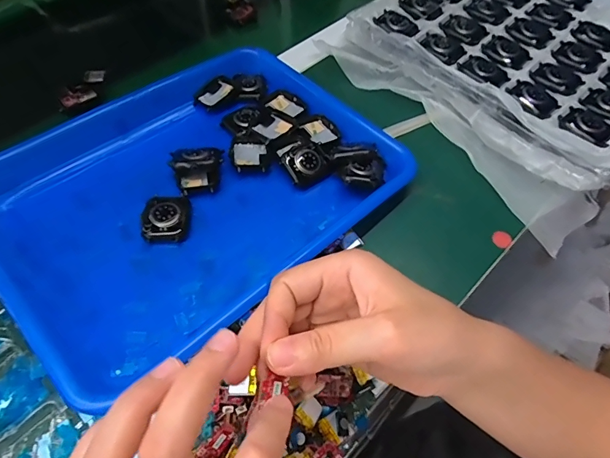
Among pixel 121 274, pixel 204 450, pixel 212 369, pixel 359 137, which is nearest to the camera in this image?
pixel 212 369

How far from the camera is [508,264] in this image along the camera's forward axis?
2.466 feet

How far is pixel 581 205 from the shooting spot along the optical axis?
0.385 meters

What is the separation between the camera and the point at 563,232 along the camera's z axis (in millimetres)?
380

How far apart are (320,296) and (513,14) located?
42.1cm

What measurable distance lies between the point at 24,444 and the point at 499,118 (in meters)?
0.463

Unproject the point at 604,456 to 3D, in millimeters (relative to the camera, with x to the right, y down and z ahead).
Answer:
(200, 152, 281)

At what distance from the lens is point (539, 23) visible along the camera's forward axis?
448 millimetres

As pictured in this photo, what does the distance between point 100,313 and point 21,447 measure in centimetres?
9.6

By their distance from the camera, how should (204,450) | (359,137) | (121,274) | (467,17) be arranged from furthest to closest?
(467,17)
(359,137)
(121,274)
(204,450)

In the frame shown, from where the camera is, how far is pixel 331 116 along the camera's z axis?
0.421 meters

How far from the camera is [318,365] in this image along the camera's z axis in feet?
0.617

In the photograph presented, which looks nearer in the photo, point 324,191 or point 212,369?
point 212,369

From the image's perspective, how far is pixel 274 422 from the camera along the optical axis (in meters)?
0.172

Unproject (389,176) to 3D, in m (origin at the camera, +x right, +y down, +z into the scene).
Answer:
(0.080, -0.049, 0.394)

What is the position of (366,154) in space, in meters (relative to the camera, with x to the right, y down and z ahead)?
(0.055, -0.067, 0.375)

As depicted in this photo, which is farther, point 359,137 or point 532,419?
point 359,137

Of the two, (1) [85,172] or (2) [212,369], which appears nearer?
(2) [212,369]

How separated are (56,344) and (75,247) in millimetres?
89

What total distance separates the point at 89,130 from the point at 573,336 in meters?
0.788

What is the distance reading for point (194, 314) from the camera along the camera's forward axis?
29.7cm

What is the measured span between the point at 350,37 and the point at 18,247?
401 millimetres

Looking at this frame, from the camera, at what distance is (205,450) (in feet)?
0.836
